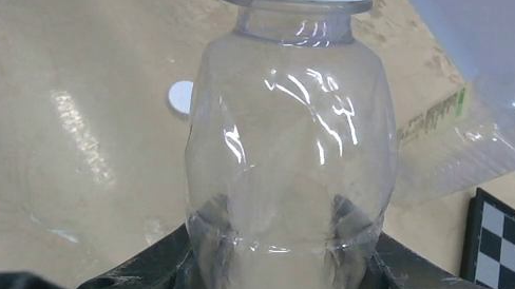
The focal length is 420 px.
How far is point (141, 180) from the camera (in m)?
0.397
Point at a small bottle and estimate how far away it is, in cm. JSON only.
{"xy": [484, 133], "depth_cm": 36.5}
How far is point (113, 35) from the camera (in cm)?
43.5
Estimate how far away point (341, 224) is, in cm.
8.6
